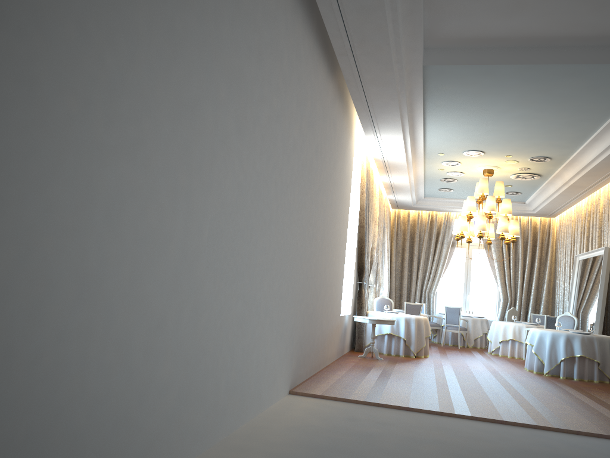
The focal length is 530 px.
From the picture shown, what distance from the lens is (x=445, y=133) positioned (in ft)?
32.5

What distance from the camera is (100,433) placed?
8.33 feet

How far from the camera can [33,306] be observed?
2.05 meters

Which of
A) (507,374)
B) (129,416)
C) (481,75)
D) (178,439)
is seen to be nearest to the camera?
(129,416)

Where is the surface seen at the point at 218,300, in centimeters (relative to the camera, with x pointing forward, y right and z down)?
(387, -64, 52)

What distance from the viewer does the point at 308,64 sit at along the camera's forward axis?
6.04 meters

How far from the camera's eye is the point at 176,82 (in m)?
3.05

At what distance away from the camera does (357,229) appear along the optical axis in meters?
11.1

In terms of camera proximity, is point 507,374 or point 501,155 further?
point 501,155

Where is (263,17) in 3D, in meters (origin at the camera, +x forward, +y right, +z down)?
(4.44, -0.35, -1.78)

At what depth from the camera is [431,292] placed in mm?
16602

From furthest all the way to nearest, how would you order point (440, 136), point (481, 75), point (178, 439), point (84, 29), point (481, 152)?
point (481, 152) → point (440, 136) → point (481, 75) → point (178, 439) → point (84, 29)

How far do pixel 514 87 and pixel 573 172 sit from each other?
4.65 metres

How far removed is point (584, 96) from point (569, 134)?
1786 millimetres

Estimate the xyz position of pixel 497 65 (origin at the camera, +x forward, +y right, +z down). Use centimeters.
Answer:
(694, 253, -214)

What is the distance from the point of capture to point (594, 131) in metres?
9.06

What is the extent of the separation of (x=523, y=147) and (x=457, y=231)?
244 cm

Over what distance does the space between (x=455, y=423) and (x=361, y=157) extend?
6.64 m

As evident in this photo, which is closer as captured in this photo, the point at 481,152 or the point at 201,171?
the point at 201,171

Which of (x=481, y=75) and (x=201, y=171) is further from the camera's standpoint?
(x=481, y=75)

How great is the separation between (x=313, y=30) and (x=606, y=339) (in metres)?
7.90

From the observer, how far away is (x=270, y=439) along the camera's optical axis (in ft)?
14.0

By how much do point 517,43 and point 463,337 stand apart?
9.81 meters
